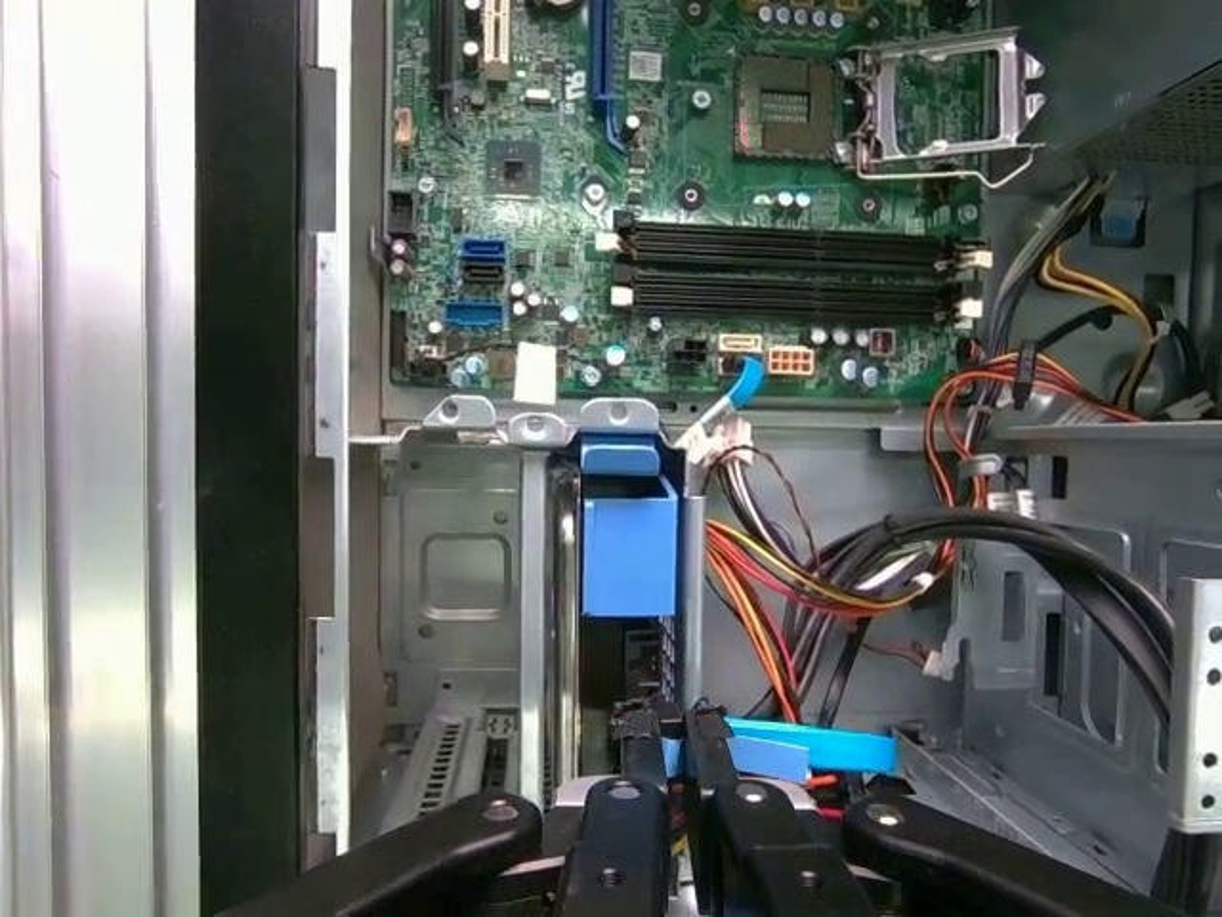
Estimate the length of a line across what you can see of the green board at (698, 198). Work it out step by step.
Physical span: about 23.3 cm
Opposite edges: (413, 198), (978, 198)
Span in the image = 978 - 413 = 565 px
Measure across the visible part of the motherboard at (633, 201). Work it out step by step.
Physical span: about 24.2 cm
Opposite edges: (388, 201), (978, 201)
Span in the image = 978 - 388 = 590 px
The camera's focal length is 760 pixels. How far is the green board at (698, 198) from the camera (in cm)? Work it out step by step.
Distance = focal length * physical span / span in the image = 760 * 23.3 / 565 = 31.3 cm
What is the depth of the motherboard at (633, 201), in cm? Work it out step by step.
Distance = focal length * physical span / span in the image = 760 * 24.2 / 590 = 31.2 cm
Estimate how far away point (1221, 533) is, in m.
0.20
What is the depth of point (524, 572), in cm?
16.8
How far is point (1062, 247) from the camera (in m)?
0.33
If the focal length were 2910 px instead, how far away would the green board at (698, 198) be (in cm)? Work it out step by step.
Distance = focal length * physical span / span in the image = 2910 * 23.3 / 565 = 120.0 cm
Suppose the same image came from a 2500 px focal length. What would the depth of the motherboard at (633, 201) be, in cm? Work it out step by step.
Distance = focal length * physical span / span in the image = 2500 * 24.2 / 590 = 102.5 cm
